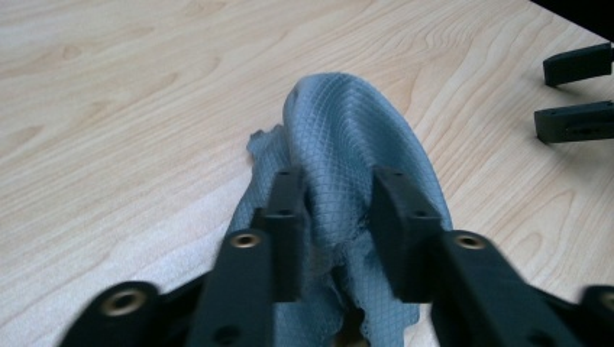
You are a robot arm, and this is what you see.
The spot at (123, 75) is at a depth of 20.8 cm.
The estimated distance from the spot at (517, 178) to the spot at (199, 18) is 26.4 cm.
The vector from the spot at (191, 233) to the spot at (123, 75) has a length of 12.7 cm.
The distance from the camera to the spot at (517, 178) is 19.9 cm.
